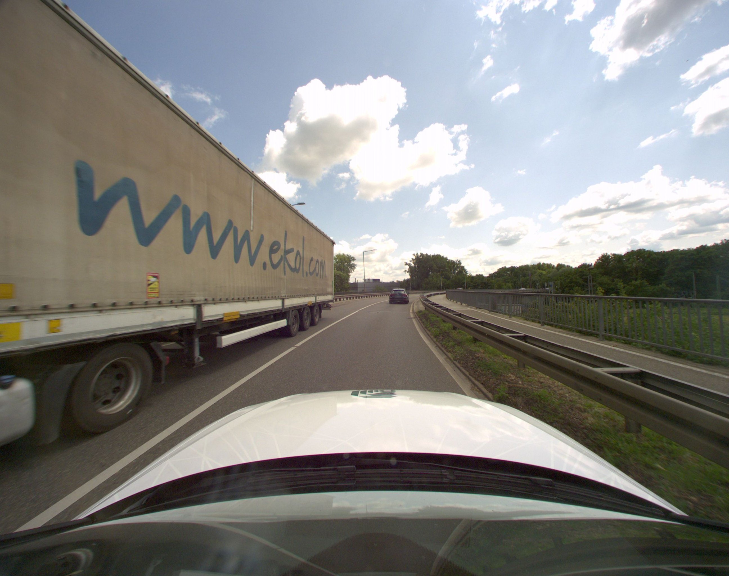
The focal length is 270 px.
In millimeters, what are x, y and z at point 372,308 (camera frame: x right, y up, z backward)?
(207, -1653, -20897)

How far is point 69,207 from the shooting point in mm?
2569

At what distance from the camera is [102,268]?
2.84m

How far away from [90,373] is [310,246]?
7.95 m

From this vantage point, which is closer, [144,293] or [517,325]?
[144,293]

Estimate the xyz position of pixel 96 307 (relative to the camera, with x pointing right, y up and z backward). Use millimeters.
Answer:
(-2758, -211, -2749)

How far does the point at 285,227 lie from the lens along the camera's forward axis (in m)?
7.83

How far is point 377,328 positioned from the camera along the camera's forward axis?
10.7m

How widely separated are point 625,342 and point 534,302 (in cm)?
326

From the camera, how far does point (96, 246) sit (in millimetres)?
2782

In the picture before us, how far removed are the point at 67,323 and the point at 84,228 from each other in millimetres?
919

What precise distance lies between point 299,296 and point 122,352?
221 inches

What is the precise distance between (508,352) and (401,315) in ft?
37.5

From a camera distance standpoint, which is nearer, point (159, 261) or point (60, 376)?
point (60, 376)

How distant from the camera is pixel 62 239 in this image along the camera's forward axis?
2.50 m

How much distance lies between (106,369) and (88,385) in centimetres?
23

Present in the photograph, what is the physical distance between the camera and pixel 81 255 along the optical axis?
2646 mm

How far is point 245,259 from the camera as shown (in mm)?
5650

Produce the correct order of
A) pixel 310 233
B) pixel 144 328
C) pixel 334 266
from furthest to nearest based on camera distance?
pixel 334 266
pixel 310 233
pixel 144 328

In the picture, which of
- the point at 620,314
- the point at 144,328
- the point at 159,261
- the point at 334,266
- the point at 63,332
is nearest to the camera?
the point at 63,332

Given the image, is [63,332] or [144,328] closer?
[63,332]

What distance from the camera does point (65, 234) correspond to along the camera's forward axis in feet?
8.22

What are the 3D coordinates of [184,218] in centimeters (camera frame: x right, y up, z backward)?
(-271, 98, -399)
